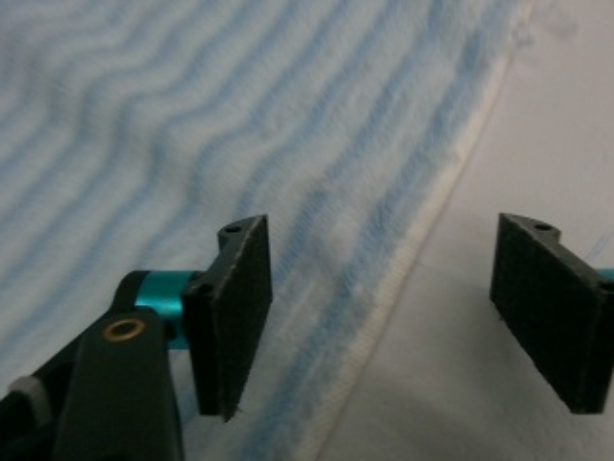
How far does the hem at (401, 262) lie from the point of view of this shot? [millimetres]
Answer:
111
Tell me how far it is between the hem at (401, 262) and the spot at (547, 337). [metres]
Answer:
0.046
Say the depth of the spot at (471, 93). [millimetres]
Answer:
133
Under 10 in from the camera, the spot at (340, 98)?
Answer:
Yes.
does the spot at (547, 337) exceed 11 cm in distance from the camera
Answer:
No.
